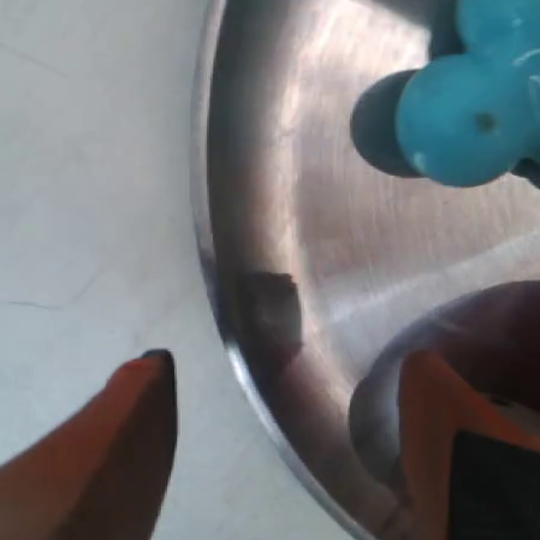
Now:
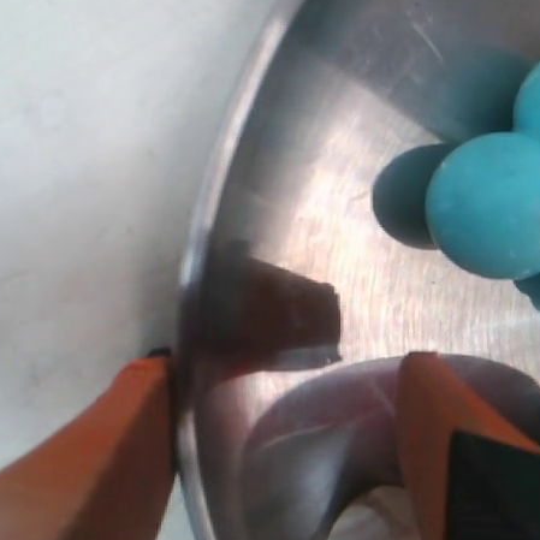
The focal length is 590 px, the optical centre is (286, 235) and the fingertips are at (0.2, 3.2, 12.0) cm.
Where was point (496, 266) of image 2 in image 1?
[461, 179]
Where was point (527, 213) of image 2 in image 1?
[460, 124]
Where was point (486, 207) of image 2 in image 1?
[429, 128]
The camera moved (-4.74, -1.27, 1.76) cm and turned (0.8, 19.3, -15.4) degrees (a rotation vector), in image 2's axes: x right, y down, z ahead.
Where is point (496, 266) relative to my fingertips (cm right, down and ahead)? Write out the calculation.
Same point in image 1: (461, 179)
Lens distortion: small
Without the rotation = (461, 179) rotated by (-0.8, -19.3, 15.4) degrees = (267, 210)
Disparity in x = 267 - 496 = -229 px
Pixels from centre = 267 - 286 = -19 px
Depth = (focal length · move right - pixels from centre · move ahead) / disparity = (590 · (-4.74) - (-19) · 1.76) / (-229) = (-2796.6 - (-33.44)) / (-229) = -2763.16 / (-229) = 12.1 cm
Right of the camera = (x - centre x) · depth / focal length = (496 - 286) · 12.1 / 590 = 4.3 cm
Down from the camera = (y - centre y) · depth / focal length = (266 - 235) · 12.1 / 590 = 0.6 cm
Offset = (right, down, depth) - fingertips = (4.3, 0.6, 12.1) - (0.2, 3.2, 12.0) = (4.1, -2.6, 0.1) cm
Is that point where the fingertips would close? no
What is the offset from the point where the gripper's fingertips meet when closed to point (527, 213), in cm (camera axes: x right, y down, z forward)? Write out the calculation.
Same point in image 1: (460, 124)
Lens distortion: small
Without the rotation = (460, 124) rotated by (-0.8, -19.3, 15.4) degrees = (279, 159)
Disparity in x = 279 - 527 = -248 px
Pixels from centre = 279 - 286 = -7 px
Depth = (focal length · move right - pixels from centre · move ahead) / disparity = (590 · (-4.74) - (-7) · 1.76) / (-248) = (-2796.6 - (-12.32)) / (-248) = -2784.28 / (-248) = 11.2 cm
Right of the camera = (x - centre x) · depth / focal length = (527 - 286) · 11.2 / 590 = 4.6 cm
Down from the camera = (y - centre y) · depth / focal length = (213 - 235) · 11.2 / 590 = -0.4 cm
Offset = (right, down, depth) - fingertips = (4.6, -0.4, 11.2) - (0.2, 3.2, 12.0) = (4.4, -3.6, -0.8) cm
Is that point where the fingertips would close? no
